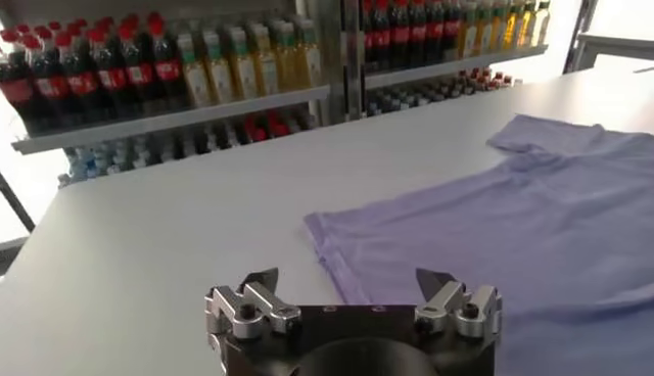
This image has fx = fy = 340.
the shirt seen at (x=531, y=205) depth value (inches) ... 15.1
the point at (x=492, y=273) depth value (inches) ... 12.0
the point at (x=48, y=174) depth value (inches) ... 50.1
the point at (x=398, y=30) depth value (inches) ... 44.5
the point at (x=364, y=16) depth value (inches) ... 41.9
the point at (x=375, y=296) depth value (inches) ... 11.7
